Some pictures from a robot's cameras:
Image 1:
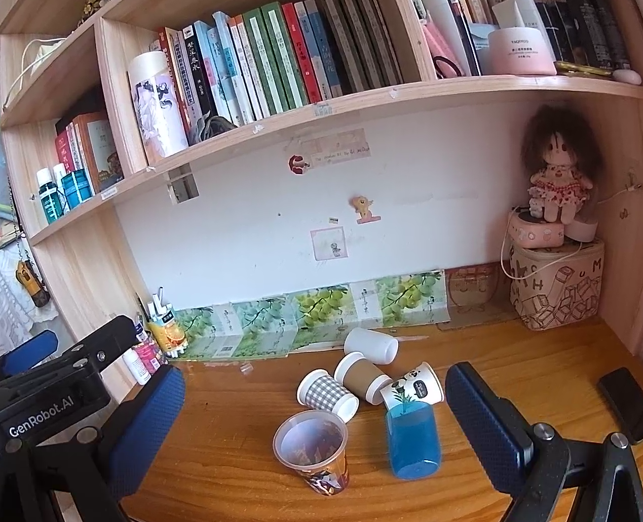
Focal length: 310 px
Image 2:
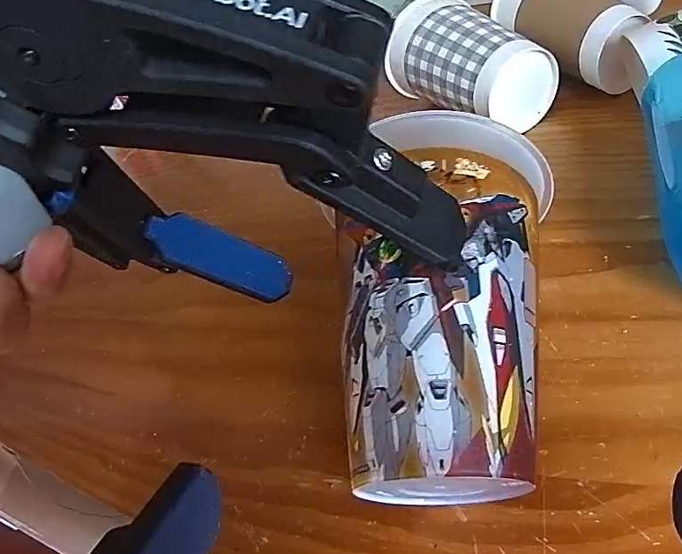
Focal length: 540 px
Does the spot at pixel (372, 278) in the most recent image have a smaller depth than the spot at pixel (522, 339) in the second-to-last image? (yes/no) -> yes
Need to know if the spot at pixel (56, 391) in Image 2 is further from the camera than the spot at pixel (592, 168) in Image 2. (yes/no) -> yes
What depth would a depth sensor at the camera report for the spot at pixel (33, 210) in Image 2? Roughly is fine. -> approx. 0.12 m
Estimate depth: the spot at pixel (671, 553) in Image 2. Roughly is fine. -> approx. 0.13 m
